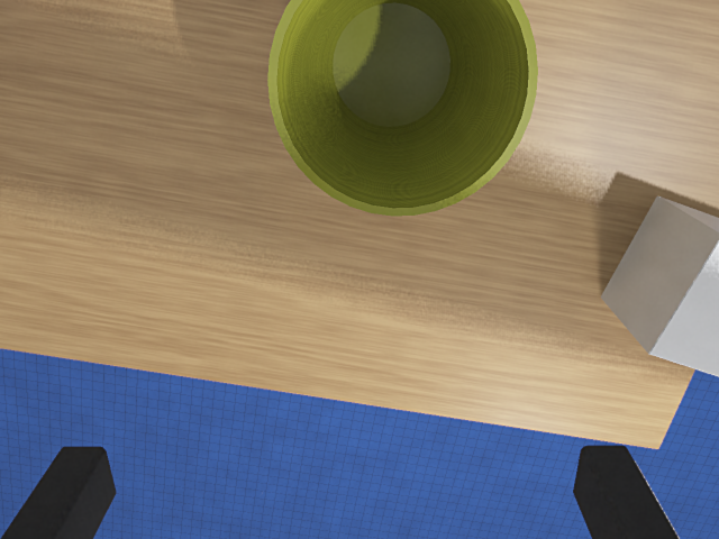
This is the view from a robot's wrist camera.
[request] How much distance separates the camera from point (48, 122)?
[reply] Roughly 0.299 m
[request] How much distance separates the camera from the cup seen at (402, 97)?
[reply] Roughly 0.288 m
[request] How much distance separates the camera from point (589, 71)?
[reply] Roughly 0.286 m
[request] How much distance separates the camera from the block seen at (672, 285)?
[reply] Roughly 0.274 m
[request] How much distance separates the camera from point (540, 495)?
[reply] Roughly 1.159 m
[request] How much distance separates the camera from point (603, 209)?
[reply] Roughly 0.313 m
